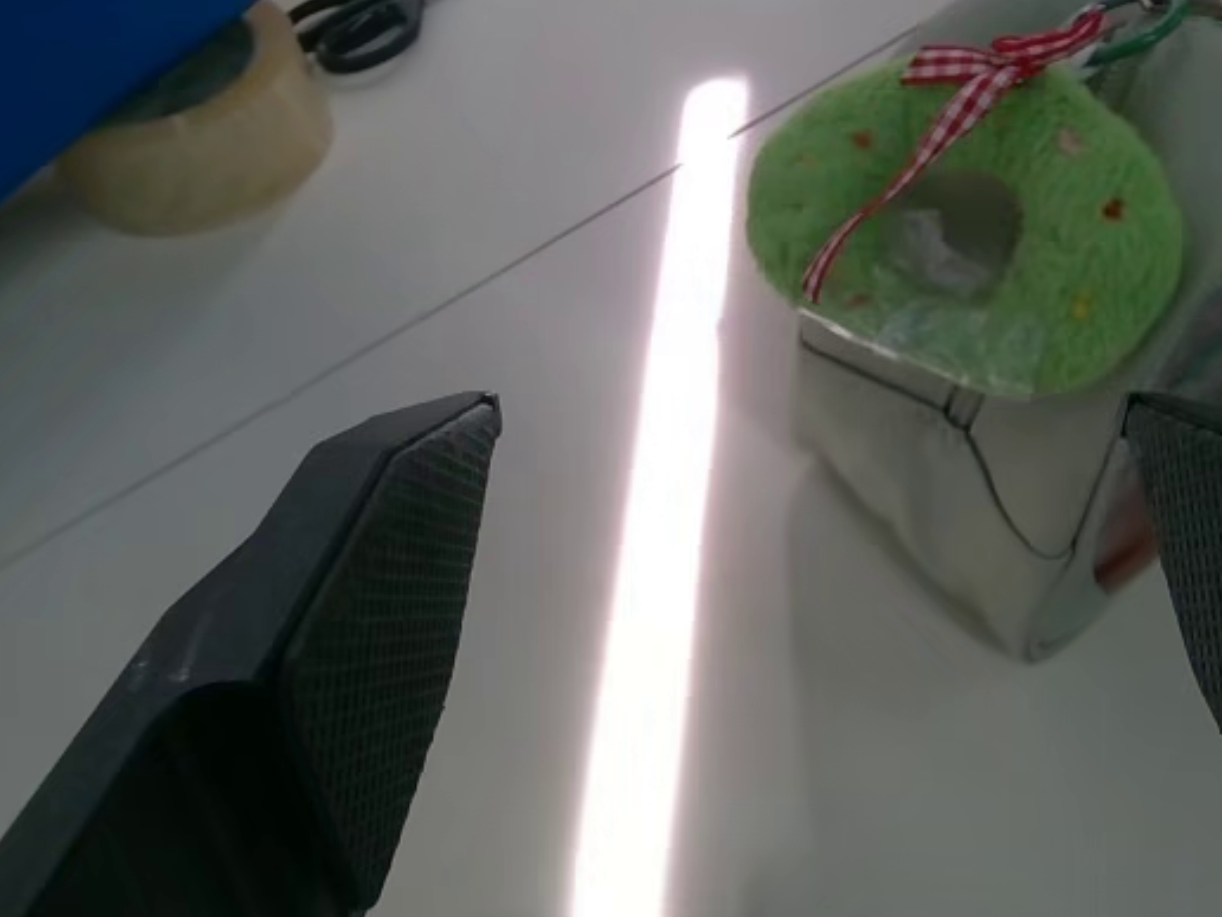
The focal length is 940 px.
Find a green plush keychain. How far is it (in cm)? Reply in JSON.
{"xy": [1014, 261], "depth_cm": 15.6}
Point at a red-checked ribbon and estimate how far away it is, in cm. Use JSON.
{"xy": [988, 72], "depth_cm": 15.3}
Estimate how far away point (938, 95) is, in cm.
16.0
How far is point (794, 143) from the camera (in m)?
0.176
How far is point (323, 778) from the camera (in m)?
0.063
